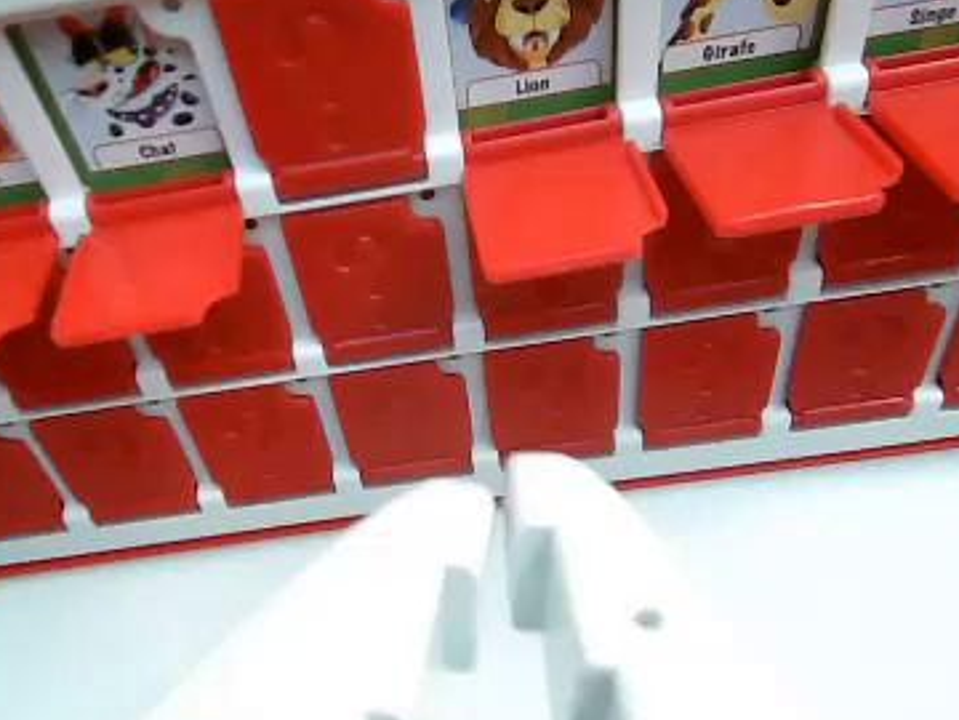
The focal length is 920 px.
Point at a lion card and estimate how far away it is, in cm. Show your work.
Position in the image: (531, 1)
Edge pixels: (451, 34), (614, 12)
Size in pixels = sqrt((614 - 451)^2 + (34 - 12)^2) = 164 px
Physical size: about 2.4 cm
Distance = focal length * physical size / size in pixels = 920 * 2.4 / 164 = 13.5 cm
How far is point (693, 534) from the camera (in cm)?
22.0
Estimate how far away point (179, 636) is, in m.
0.23
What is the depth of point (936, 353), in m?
0.19
